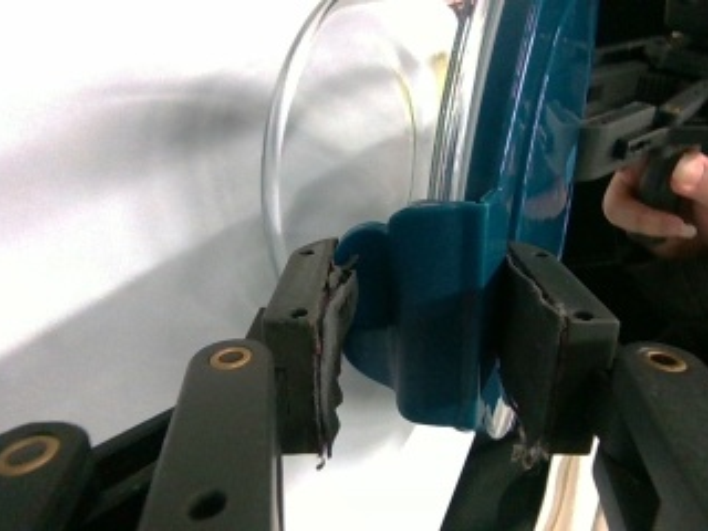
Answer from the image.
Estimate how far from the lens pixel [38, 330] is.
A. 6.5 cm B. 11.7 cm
B
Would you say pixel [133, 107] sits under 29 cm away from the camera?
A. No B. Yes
B
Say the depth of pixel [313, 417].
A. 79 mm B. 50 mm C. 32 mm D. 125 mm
A
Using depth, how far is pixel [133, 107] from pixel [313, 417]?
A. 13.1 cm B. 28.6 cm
A
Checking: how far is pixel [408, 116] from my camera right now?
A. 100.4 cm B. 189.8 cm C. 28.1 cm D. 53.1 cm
C
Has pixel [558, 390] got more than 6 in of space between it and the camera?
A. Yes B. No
B
